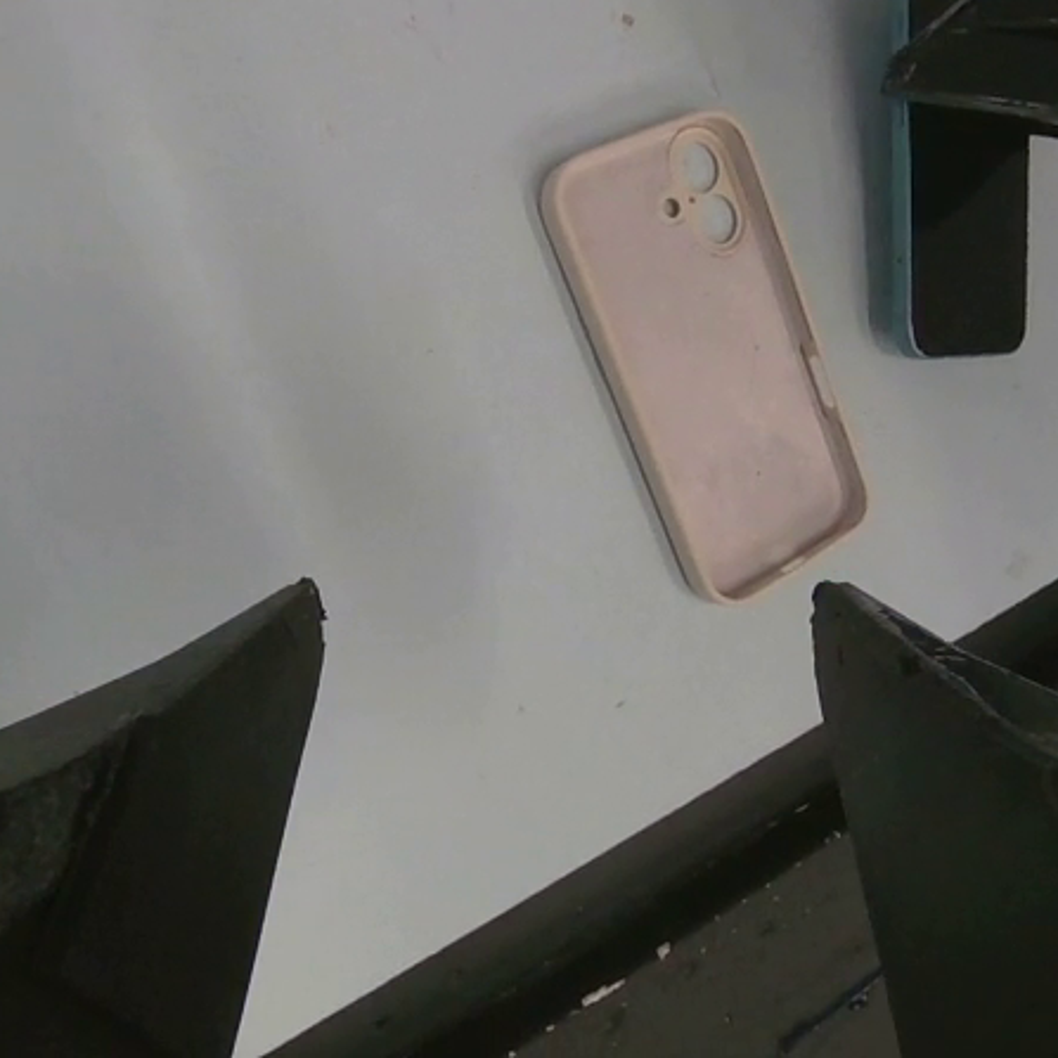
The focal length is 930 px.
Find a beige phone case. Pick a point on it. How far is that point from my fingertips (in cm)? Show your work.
Where the fingertips would meet: at (562, 607), depth ≈ 14.9 cm
Beige phone case: at (694, 313), depth ≈ 30.4 cm
Forward = object depth - fingertip depth = 30.4 - 14.9 = 15.5 cm
Right of the fingertips ≈ 4.1 cm
Down from the fingertips ≈ -7.8 cm
Total distance = sqrt(forward^2 + right^2 + down^2) = sqrt(15.5^2 + 4.1^2 + (-7.8)^2) = 17.8 cm
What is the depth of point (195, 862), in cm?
10.0
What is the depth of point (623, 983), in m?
0.301
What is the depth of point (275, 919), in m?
0.254
